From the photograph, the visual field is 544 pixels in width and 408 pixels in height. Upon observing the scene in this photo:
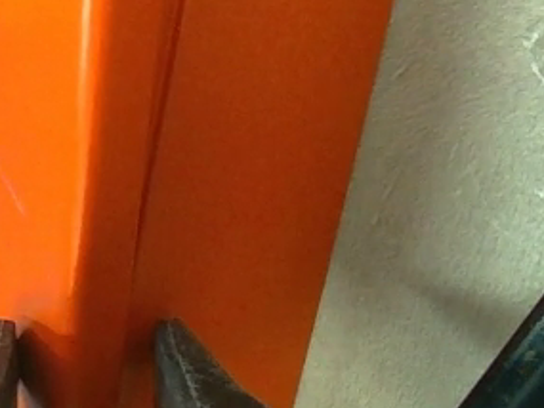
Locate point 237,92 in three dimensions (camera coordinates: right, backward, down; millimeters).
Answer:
(-6, -137, -18)

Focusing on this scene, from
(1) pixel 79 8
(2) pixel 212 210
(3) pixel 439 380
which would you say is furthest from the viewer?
(3) pixel 439 380

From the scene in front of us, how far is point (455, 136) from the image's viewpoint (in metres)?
0.159

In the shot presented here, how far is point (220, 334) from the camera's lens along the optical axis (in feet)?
0.508

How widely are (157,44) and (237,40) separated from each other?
0.059ft

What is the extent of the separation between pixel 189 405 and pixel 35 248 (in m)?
0.044

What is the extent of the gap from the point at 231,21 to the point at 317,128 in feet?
0.110

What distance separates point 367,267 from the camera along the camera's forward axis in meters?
0.172

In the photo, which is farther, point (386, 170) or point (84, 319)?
point (386, 170)

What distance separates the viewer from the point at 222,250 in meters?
0.147

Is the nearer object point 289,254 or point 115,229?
point 115,229

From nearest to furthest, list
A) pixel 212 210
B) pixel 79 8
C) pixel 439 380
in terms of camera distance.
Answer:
pixel 79 8 < pixel 212 210 < pixel 439 380

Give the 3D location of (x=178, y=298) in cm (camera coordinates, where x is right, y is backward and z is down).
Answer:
(-1.6, -14.2, 1.6)

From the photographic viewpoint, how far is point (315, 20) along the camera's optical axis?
0.482 ft

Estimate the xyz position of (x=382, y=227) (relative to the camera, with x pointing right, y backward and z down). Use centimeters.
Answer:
(2.0, -16.9, 0.5)

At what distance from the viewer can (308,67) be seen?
149mm

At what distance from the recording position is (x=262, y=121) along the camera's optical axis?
0.474 feet

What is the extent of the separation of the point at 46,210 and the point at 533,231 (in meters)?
0.082

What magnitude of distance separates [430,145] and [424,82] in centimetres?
1.2

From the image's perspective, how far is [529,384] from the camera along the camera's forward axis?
0.417 feet

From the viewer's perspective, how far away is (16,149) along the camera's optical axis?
0.425 ft

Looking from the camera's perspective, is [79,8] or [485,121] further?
[485,121]
